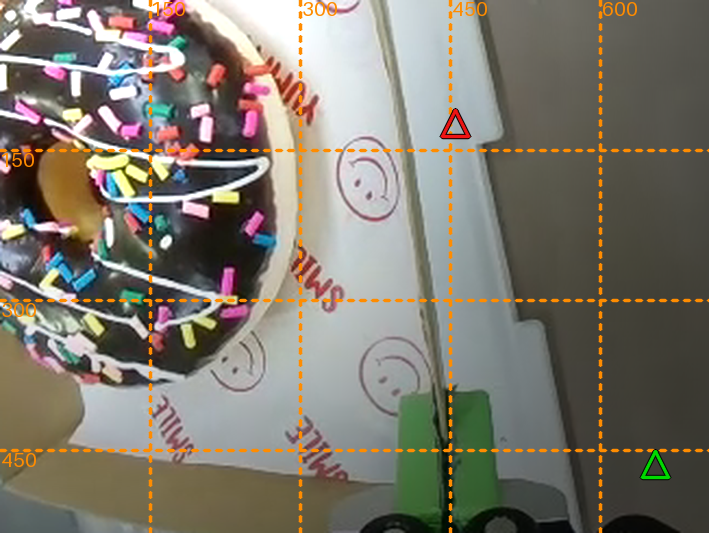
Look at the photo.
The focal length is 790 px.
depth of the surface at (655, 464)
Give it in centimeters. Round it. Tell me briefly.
It's 42 centimeters away.
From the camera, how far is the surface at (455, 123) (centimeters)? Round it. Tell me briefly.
43 centimeters, roughly.
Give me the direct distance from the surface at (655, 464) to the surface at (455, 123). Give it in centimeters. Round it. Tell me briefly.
roughly 23 centimeters
